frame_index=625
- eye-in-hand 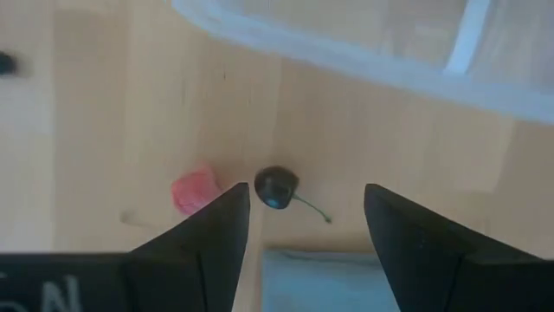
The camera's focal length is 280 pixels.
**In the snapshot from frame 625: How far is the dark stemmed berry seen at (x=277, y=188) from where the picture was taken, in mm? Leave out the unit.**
157

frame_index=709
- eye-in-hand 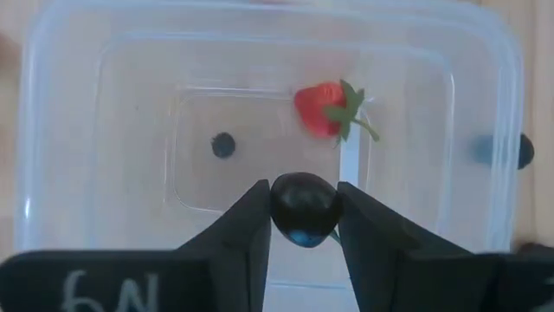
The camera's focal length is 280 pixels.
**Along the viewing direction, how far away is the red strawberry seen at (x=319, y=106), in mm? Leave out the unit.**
162

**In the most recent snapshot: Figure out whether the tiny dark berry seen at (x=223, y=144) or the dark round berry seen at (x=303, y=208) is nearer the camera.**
dark round berry

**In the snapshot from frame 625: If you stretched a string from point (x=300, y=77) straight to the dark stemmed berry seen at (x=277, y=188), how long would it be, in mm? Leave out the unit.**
65

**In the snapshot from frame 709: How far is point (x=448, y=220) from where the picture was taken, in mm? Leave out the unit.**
177

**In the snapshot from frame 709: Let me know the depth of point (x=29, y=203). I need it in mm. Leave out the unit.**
188

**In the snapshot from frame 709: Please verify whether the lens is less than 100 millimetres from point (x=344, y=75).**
no

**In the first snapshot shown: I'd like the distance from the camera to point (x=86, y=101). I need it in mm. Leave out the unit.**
168

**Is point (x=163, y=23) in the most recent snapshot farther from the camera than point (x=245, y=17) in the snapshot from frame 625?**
yes

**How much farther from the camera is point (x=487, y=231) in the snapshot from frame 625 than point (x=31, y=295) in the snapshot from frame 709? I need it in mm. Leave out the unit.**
132

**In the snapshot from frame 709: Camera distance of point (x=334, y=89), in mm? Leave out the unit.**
164

